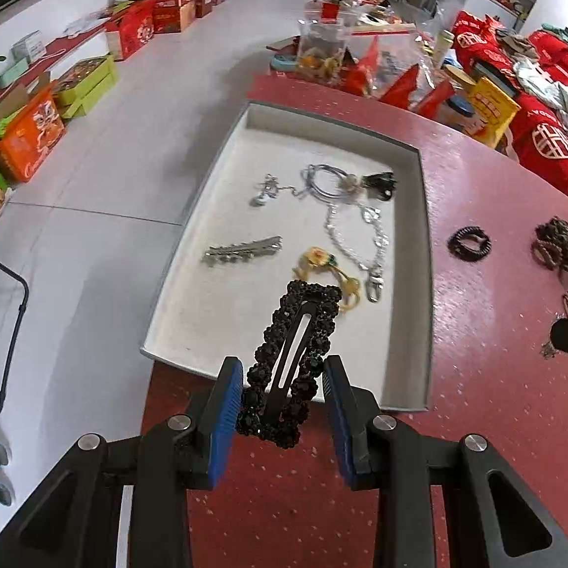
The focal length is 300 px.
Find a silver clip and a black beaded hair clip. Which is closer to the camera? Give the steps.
Silver clip: pixel (267, 246), depth ~ 25.6 cm
Black beaded hair clip: pixel (275, 415), depth ~ 11.5 cm
Compare the depths: 11.5 < 25.6
Closer: black beaded hair clip
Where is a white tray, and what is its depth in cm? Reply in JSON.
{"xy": [211, 313], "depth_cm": 23.5}
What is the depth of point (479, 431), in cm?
22.4
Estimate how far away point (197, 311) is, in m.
0.234
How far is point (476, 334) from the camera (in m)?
0.264
